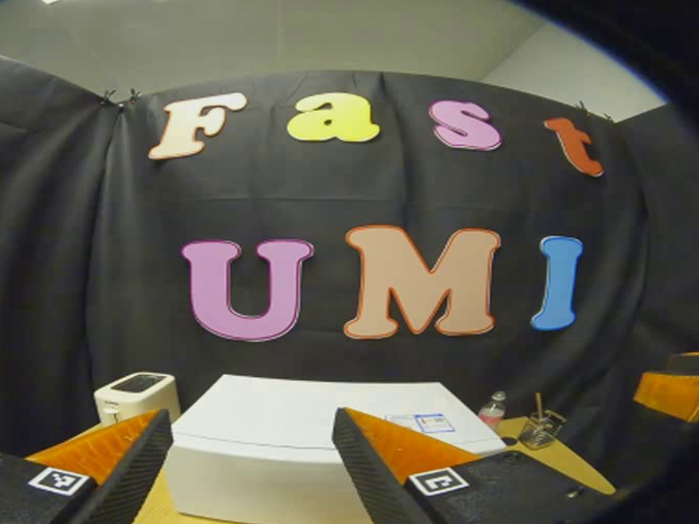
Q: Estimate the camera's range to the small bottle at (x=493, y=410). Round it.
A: Maybe 0.58 m.
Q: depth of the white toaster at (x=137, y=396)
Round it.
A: 0.52 m, roughly.
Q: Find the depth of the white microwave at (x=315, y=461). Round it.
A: It's about 0.28 m away.
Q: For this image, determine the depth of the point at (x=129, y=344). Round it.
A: About 0.69 m from the camera.
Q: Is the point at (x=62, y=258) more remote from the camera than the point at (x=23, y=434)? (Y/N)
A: Y
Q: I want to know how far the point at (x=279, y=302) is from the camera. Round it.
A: It's 0.71 m away.
